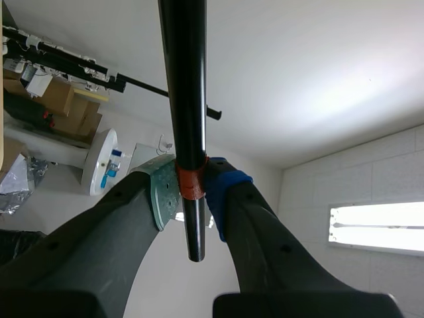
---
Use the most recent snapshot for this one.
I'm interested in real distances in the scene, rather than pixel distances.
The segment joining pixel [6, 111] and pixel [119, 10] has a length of 1.18 m.
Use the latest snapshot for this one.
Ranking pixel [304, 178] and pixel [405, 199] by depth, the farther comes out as pixel [304, 178].
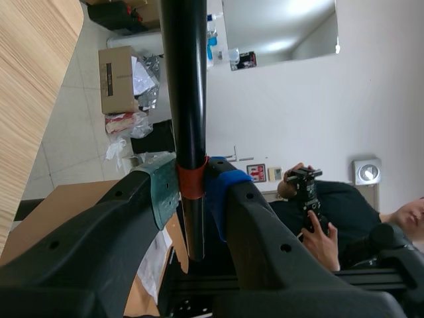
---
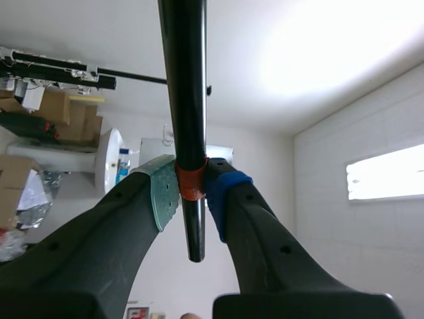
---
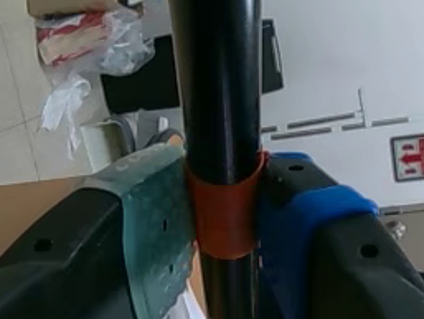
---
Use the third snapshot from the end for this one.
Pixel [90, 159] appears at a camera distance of 1.58 m.
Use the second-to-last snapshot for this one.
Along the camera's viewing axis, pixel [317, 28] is 1.22 m out.
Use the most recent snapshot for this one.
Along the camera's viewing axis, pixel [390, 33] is 2.11 m out.
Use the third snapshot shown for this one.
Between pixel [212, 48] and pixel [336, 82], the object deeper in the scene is pixel [336, 82].
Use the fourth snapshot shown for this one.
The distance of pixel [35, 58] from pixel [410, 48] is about 1.18 m.
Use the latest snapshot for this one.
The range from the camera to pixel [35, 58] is 1.85 m.
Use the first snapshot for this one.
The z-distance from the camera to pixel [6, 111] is 1.74 m.
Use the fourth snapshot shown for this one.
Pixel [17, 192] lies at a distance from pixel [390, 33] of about 1.58 m.
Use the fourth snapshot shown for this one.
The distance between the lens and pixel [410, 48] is 2.11 m.
